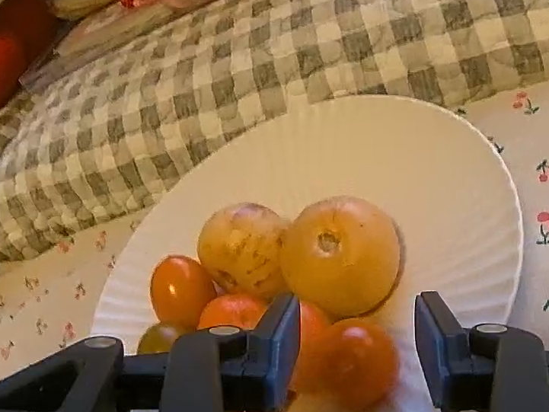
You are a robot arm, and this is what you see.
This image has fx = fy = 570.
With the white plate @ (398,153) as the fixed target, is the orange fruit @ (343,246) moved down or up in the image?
up
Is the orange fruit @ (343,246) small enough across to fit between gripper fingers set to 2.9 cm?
no
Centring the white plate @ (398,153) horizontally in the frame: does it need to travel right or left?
left
